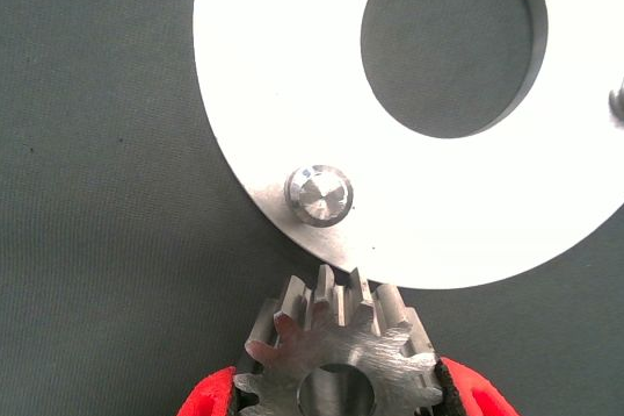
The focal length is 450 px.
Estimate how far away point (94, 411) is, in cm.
15.3
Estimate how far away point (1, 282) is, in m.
0.14
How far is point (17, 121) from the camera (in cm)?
13.3
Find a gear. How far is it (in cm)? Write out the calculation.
Position in the image: (340, 406)
Edges: (246, 347), (430, 406)
Size in pixels = √((430 − 246)² + (406 − 347)²) = 193 px
Real size ≈ 3.8 cm
Distance = focal length × real size ÷ size in pixels = 450 × 3.8 ÷ 193 = 8.9 cm
